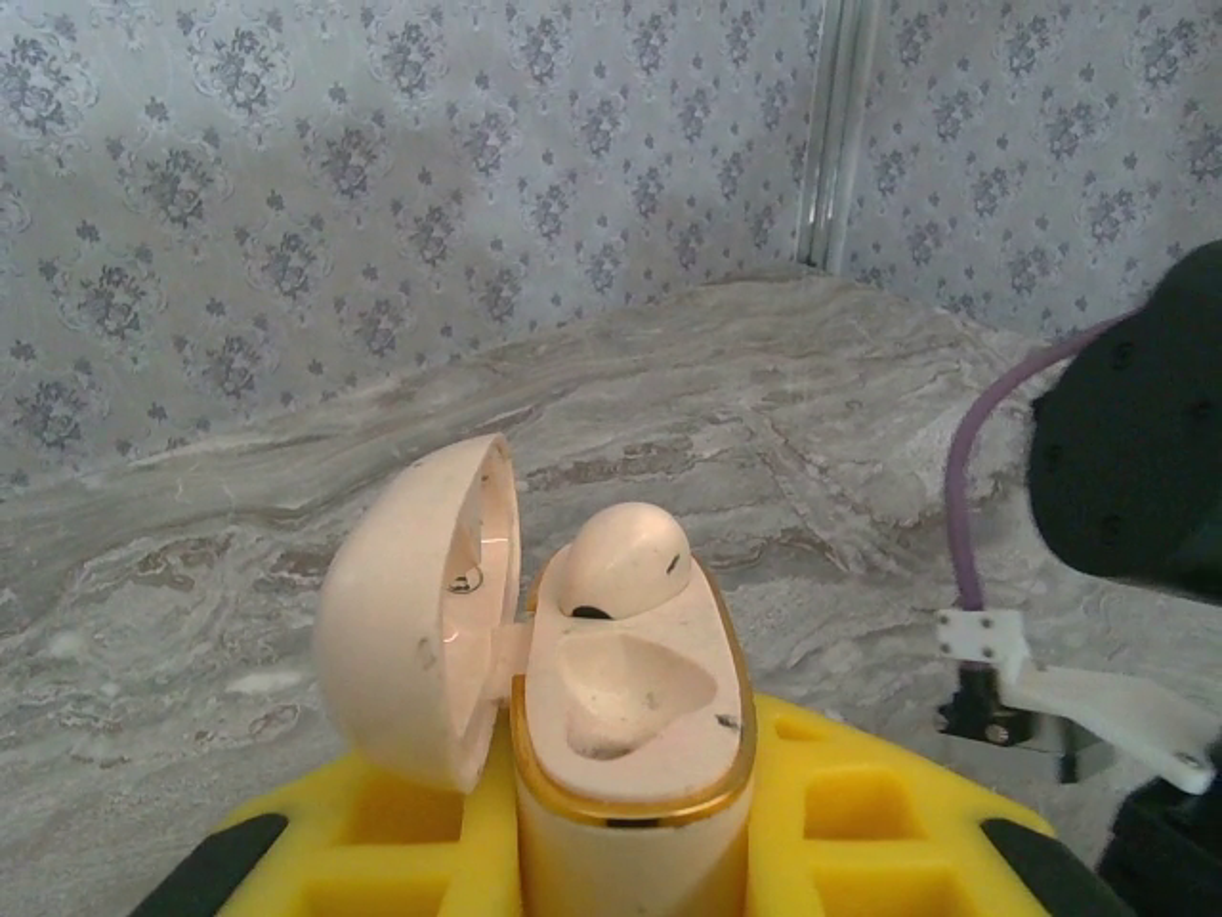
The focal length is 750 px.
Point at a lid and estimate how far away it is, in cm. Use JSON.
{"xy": [413, 629], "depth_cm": 5.6}
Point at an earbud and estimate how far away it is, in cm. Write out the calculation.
Location: (631, 554)
Endpoints: (566, 560), (690, 560)
Size in pixels = 690 - 566 = 124 px
Real size: about 1.4 cm
Depth = focal length * real size / size in pixels = 750 * 1.4 / 124 = 8.5 cm
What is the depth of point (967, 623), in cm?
23.3
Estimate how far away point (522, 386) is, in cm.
60.0
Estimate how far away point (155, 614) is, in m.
0.387
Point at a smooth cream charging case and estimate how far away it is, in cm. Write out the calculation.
Location: (617, 673)
Endpoints: (319, 676), (745, 676)
Size in pixels = 745 - 319 = 426 px
Real size: about 3.8 cm
Depth = focal length * real size / size in pixels = 750 * 3.8 / 426 = 6.7 cm
